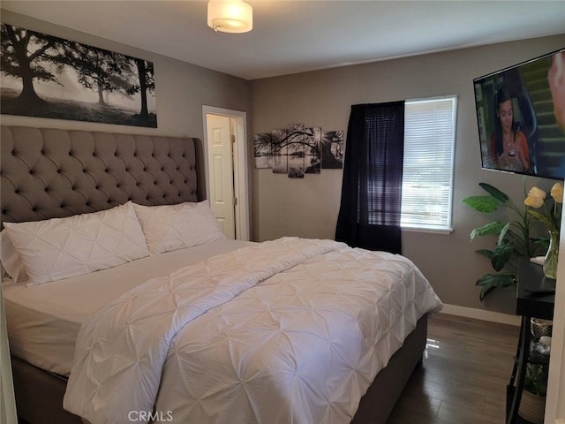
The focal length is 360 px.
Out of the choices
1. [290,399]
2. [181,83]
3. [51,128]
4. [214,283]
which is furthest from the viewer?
[181,83]

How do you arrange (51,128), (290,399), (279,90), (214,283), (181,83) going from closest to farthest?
1. (290,399)
2. (214,283)
3. (51,128)
4. (181,83)
5. (279,90)

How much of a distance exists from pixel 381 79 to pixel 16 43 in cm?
295

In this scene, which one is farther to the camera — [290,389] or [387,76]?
[387,76]

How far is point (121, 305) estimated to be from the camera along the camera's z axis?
1.62 m

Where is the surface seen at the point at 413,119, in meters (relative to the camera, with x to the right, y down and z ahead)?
(1.26, -0.89, 3.50)

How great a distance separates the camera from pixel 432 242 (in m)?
3.51

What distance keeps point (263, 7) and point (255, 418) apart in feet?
7.30

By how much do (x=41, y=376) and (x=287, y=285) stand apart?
4.27 ft

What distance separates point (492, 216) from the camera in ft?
10.6

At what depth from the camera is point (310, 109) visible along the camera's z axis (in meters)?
3.98

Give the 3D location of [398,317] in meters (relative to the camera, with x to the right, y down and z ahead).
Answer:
(0.64, 0.58, 2.02)

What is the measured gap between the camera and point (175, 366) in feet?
4.43

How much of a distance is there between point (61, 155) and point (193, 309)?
170 cm

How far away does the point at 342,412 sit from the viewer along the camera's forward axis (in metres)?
1.36

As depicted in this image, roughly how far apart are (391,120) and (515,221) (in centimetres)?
141

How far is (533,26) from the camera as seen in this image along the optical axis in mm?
2662

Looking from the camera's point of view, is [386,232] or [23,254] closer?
[23,254]

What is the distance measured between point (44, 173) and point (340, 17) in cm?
223

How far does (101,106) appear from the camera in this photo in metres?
2.82

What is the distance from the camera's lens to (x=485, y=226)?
3.07 m

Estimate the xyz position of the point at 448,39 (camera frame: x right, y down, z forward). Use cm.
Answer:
(134, -139, 294)

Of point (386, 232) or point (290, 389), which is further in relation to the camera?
point (386, 232)
